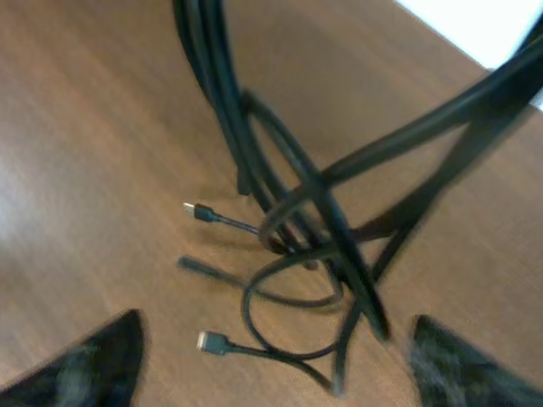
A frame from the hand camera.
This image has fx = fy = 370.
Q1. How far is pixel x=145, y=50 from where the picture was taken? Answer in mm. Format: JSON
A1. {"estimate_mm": 493}

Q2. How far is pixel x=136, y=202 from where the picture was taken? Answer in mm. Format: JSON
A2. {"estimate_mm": 406}

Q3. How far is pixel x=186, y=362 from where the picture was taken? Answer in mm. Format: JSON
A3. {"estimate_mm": 347}

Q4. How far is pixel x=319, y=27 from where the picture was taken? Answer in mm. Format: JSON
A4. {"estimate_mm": 538}

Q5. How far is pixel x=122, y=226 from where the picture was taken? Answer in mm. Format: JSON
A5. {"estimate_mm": 394}

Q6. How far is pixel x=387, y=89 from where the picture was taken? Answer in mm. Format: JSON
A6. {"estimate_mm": 501}

